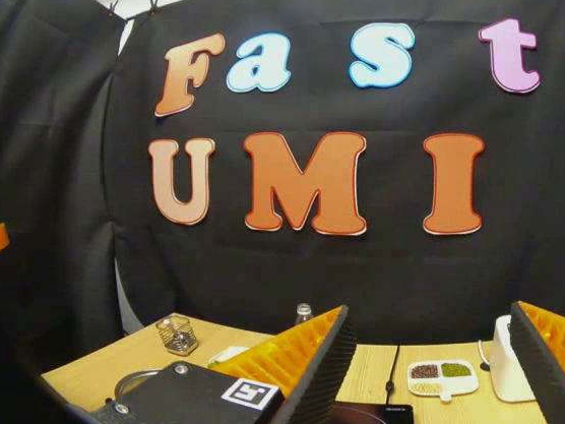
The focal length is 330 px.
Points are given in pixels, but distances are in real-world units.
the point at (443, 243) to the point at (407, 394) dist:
17.3 in
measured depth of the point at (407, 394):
23.9 in
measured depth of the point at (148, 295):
45.2 in
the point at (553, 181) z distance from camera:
25.0 in
